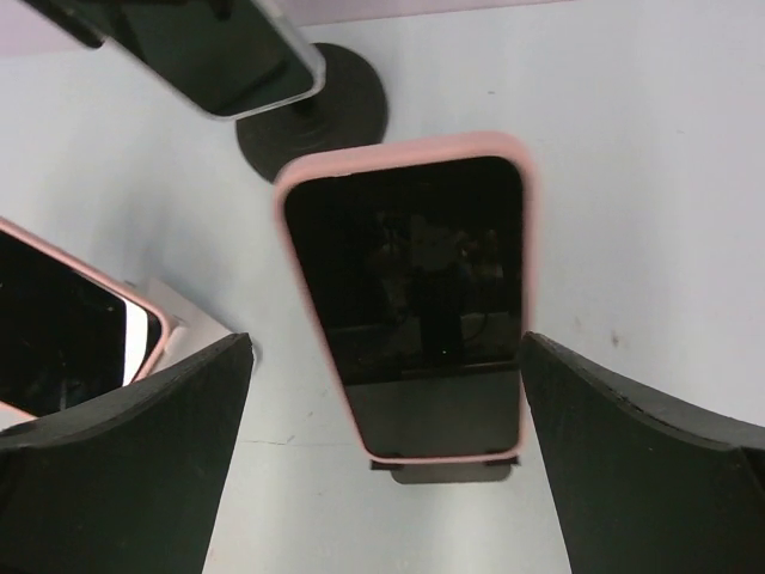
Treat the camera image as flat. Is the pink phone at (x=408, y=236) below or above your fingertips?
above

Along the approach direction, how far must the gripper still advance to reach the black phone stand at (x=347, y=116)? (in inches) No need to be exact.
8

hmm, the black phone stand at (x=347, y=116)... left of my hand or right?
left

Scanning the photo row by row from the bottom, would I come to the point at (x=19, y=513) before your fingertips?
yes

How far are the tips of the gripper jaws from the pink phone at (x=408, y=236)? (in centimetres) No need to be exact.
4

